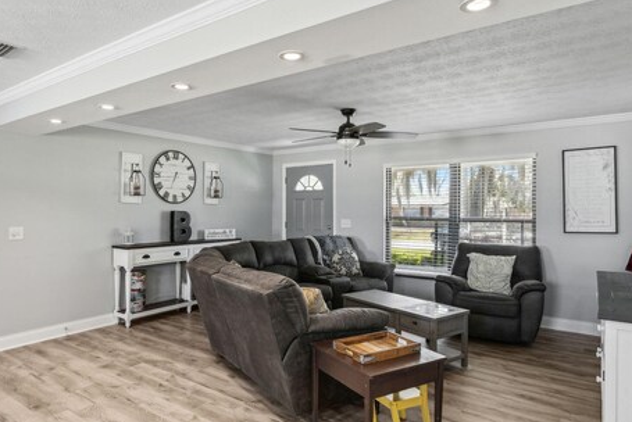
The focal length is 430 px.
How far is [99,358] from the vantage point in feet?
12.4

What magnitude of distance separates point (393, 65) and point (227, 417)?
271cm

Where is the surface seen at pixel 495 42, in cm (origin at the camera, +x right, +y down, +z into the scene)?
(110, -105, 276)

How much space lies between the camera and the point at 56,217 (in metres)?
4.41

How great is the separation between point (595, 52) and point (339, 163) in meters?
4.06

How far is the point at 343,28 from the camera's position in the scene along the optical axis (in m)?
1.86

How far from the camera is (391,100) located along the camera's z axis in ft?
13.5

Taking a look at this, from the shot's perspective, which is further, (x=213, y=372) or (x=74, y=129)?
(x=74, y=129)

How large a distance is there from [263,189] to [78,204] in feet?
10.7

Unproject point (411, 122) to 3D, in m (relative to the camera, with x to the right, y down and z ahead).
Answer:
(1.10, -1.03, 5.12)

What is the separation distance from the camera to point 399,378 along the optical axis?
2.28m

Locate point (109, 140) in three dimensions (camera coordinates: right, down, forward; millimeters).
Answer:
(-2521, -851, 4983)

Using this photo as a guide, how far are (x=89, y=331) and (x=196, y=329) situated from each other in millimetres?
1204

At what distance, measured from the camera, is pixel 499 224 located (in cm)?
549

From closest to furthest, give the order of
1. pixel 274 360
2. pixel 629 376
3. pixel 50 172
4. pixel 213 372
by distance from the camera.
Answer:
pixel 629 376
pixel 274 360
pixel 213 372
pixel 50 172

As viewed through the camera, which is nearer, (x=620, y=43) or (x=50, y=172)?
(x=620, y=43)

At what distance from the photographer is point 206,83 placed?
2646mm

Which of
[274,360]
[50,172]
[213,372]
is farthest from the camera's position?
[50,172]

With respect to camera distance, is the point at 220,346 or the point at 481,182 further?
the point at 481,182

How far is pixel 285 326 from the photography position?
2.62m

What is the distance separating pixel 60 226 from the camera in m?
4.44

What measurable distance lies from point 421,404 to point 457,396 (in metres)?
0.76

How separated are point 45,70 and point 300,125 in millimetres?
2935
